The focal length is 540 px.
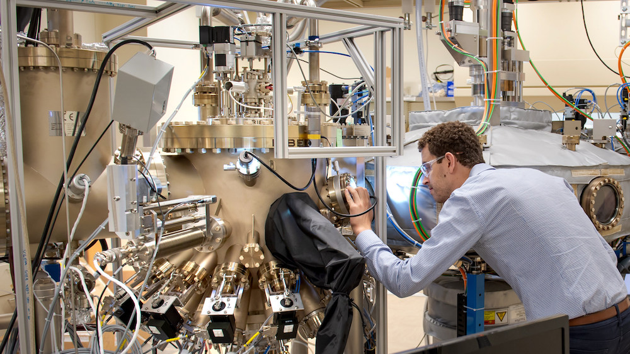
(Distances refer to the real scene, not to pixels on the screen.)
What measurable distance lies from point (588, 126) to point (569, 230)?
226 cm

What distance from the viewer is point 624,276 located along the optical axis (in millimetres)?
2529

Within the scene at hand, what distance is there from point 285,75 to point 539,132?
1.45 meters

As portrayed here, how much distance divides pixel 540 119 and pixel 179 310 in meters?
1.84

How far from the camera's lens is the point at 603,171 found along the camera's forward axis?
219 cm

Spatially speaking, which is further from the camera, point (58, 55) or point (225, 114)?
point (225, 114)

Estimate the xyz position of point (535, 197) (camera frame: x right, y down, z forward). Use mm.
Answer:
(641, 59, 1561)

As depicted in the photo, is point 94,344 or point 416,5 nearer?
point 94,344

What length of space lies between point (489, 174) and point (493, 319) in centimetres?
85

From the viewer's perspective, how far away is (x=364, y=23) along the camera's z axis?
63.6 inches

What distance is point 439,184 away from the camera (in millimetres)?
1851

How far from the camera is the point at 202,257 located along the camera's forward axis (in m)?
1.71

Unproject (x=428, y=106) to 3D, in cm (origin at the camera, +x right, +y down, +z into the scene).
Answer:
(57, -35, 271)

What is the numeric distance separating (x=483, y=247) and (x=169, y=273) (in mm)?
970

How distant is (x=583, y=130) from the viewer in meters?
2.91

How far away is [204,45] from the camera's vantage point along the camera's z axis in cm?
170

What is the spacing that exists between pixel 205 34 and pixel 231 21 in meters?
0.46

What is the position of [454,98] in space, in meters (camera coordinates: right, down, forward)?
(1.22, -0.69, 4.70)

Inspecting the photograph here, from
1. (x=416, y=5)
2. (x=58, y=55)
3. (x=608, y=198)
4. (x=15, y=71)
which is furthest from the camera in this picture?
(x=416, y=5)

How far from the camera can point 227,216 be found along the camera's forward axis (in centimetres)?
172

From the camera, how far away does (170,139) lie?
1.70 metres

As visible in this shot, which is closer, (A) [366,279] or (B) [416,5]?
(A) [366,279]

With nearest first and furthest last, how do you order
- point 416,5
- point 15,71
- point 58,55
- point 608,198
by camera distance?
1. point 15,71
2. point 58,55
3. point 608,198
4. point 416,5
